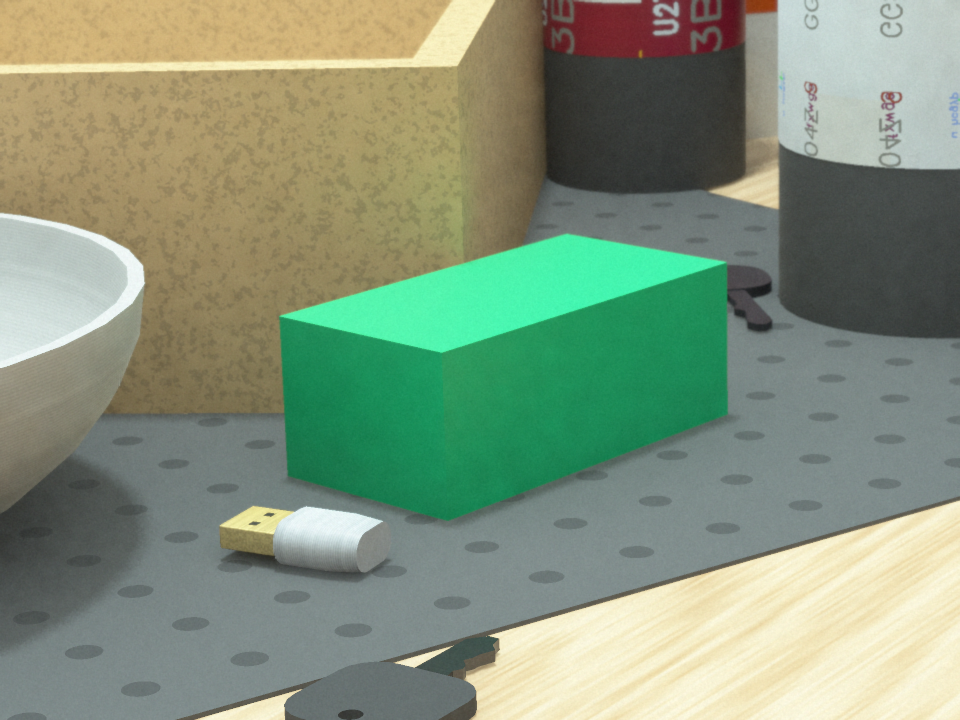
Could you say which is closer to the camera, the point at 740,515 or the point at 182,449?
the point at 740,515

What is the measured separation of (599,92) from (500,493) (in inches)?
10.97

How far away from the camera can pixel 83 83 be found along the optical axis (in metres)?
0.567

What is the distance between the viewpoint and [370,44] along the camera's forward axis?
954 millimetres

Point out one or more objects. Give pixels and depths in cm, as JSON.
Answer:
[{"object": "block", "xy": [503, 372], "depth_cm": 51.6}]

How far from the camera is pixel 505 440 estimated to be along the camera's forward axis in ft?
1.705

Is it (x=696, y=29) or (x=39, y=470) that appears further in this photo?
(x=696, y=29)

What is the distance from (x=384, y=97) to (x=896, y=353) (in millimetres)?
136

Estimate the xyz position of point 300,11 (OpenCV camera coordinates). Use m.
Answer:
(-0.063, -0.123, 0.953)

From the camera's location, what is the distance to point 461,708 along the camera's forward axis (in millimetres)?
421

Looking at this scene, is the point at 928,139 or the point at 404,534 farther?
the point at 928,139

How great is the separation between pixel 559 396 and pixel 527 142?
0.743 feet

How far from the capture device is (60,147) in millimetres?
571

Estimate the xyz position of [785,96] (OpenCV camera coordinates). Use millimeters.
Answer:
(72, -62, 638)

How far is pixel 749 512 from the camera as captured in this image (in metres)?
0.511

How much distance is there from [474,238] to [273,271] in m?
0.048

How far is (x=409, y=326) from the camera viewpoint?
0.521 metres

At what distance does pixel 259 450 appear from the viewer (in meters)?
0.558
